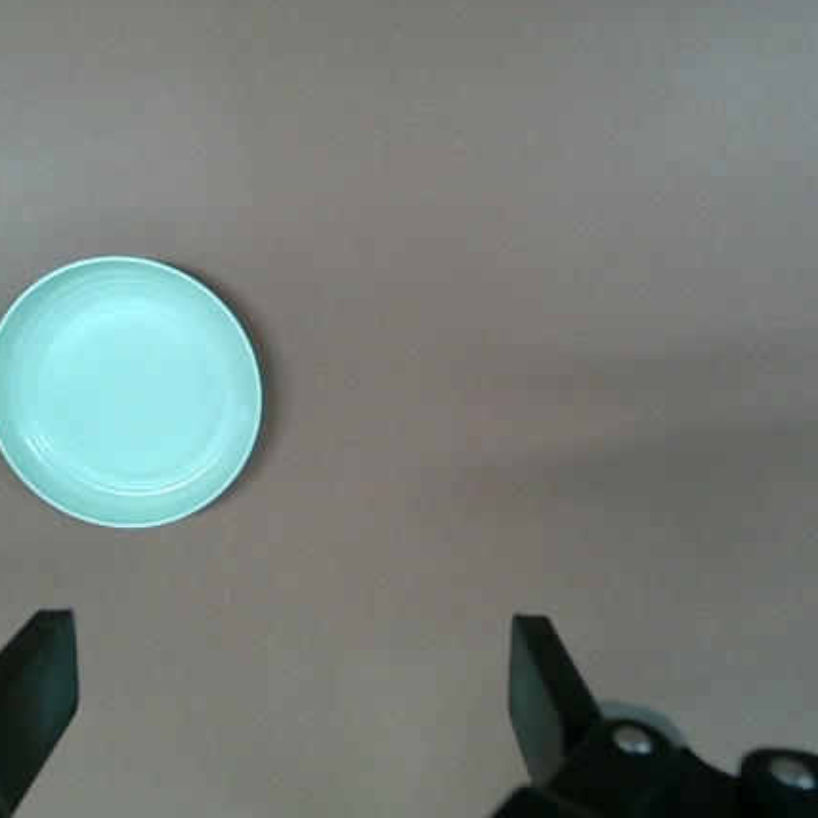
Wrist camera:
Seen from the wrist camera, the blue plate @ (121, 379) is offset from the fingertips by 15.4cm to the left.
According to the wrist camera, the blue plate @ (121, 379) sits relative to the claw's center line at 0.3cm up.
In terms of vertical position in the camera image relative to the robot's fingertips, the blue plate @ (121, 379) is further up.
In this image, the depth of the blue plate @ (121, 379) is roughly 54.6cm.
